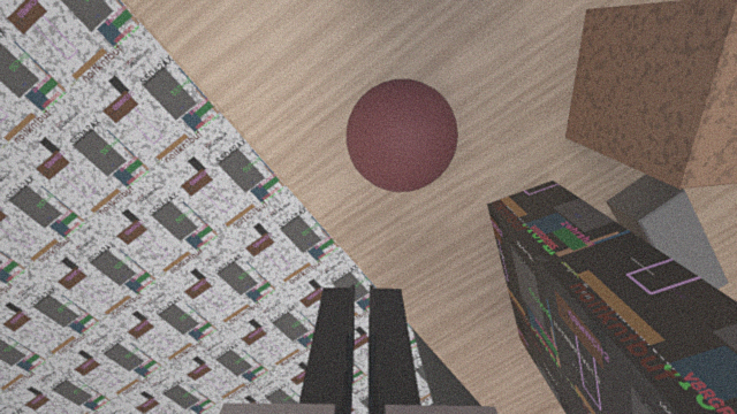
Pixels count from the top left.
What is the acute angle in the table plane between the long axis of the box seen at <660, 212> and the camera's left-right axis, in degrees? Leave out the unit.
50
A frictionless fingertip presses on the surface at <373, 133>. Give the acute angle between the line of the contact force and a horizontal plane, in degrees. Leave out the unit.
50
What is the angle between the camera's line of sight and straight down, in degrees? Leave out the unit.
25
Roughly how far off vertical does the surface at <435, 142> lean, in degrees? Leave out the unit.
65
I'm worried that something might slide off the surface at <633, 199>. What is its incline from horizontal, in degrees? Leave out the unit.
90
